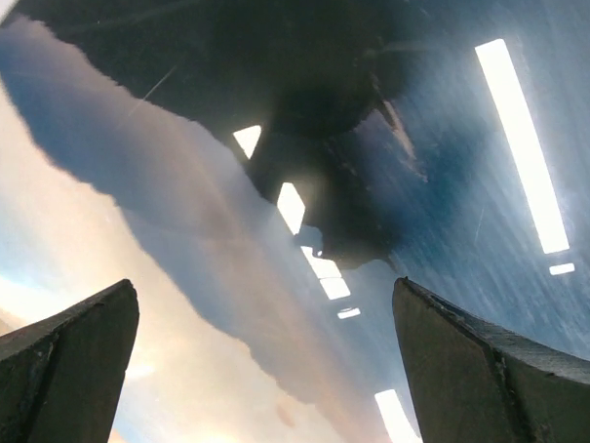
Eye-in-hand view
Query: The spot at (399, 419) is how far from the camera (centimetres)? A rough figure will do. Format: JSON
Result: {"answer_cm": 20}
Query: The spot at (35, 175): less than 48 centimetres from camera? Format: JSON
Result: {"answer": true}
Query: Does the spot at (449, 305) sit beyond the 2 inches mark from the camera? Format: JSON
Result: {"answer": true}
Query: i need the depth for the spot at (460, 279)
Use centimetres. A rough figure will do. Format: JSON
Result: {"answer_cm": 17}
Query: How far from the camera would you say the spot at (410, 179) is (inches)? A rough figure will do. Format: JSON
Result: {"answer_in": 6}
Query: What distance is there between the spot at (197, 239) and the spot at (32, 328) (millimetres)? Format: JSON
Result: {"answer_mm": 104}
